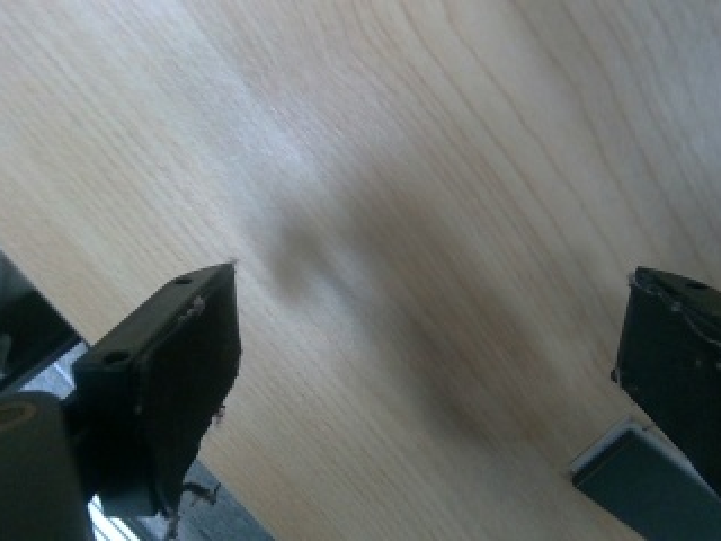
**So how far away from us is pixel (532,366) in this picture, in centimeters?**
about 11.6 cm

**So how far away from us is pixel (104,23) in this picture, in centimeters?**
about 10.8 cm

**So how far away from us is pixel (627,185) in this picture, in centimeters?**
about 10.1 cm

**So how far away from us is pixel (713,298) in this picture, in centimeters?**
about 7.5 cm

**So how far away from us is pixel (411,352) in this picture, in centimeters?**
about 12.0 cm

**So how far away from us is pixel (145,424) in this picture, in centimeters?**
about 6.5 cm

